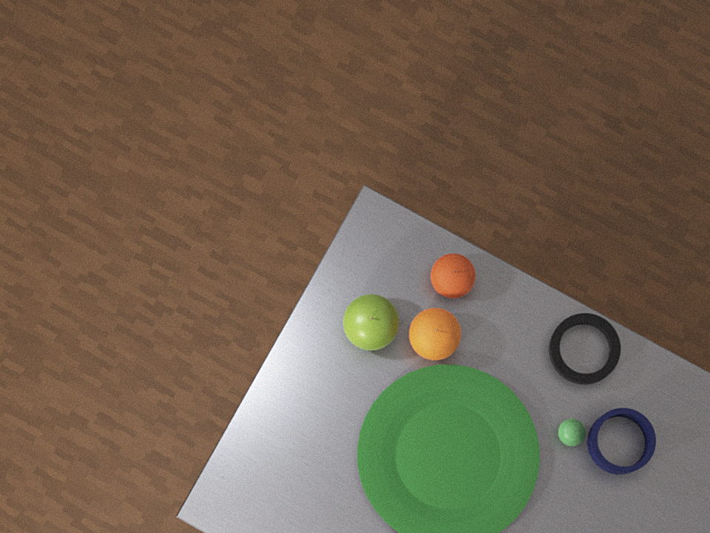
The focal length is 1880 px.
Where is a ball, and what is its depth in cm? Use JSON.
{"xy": [572, 432], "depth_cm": 271.1}
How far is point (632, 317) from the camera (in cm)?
353.1
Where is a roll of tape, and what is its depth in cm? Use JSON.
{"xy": [594, 323], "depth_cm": 275.4}
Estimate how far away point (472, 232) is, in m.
3.558
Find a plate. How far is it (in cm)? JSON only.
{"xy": [448, 452], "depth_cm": 274.0}
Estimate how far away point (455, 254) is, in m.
2.750
